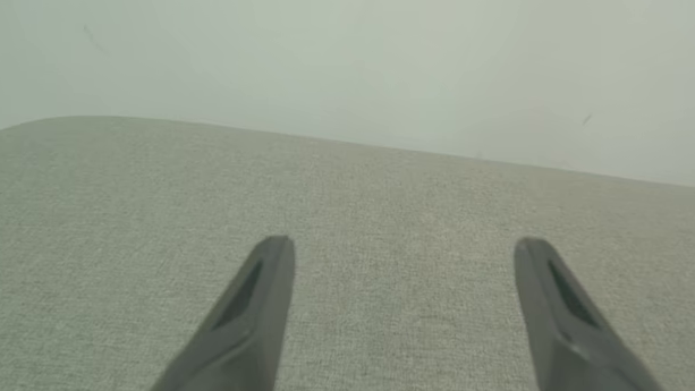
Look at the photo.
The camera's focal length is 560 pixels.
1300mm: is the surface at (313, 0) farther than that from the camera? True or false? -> False.
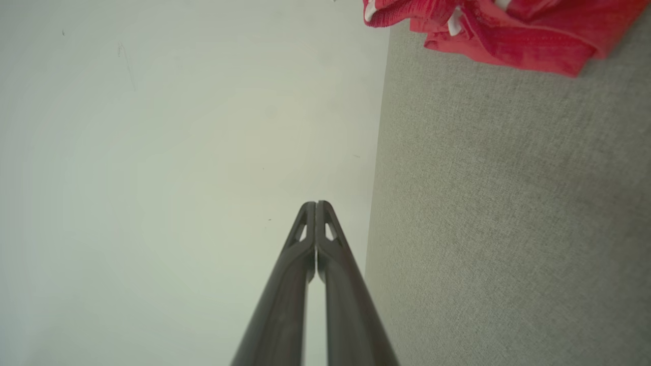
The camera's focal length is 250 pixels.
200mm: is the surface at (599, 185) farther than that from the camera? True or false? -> False.
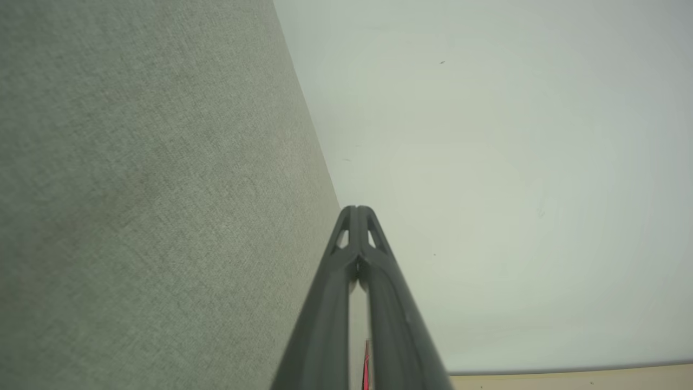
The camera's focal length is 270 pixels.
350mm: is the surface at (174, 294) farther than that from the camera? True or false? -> False.
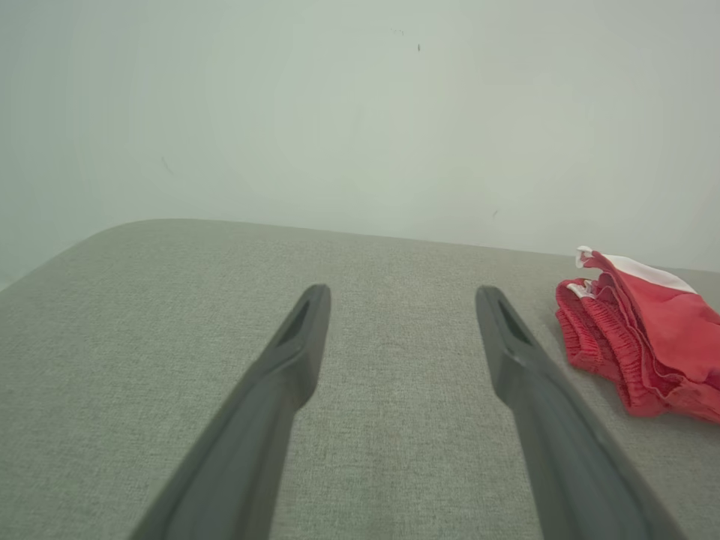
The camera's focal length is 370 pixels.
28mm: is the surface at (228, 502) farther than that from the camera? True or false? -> True.
